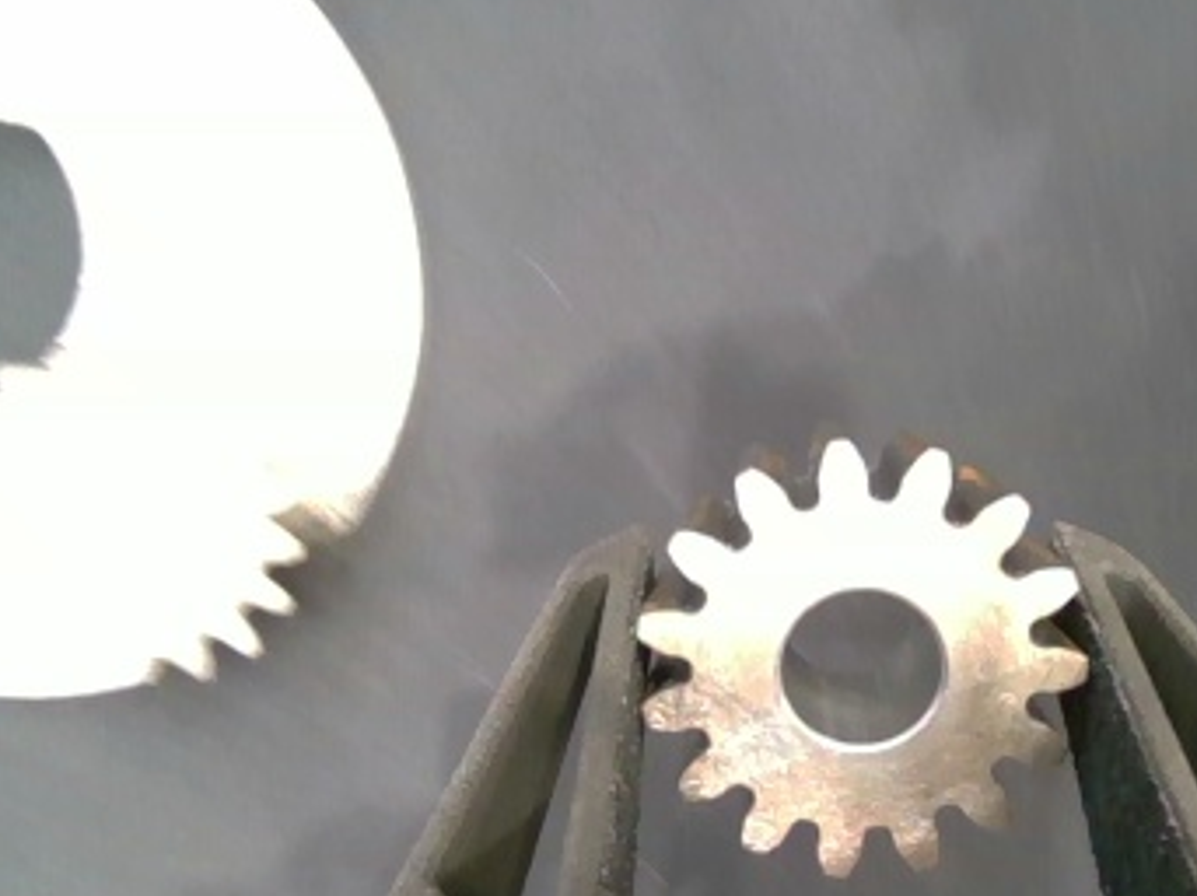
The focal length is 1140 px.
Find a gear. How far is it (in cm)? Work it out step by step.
Position in the image: (859, 544)
Edge pixels: (837, 442), (882, 827)
Span in the image = √((882 − 837)² + (827 − 442)²) = 388 px
Actual span ≈ 3.6 cm
Depth = focal length × actual span / span in the image = 1140 × 3.6 / 388 = 10.6 cm
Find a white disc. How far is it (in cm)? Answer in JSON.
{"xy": [19, 547], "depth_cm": 18.9}
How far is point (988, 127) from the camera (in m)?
0.184
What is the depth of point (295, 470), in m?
0.185
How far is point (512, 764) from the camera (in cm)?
8.7
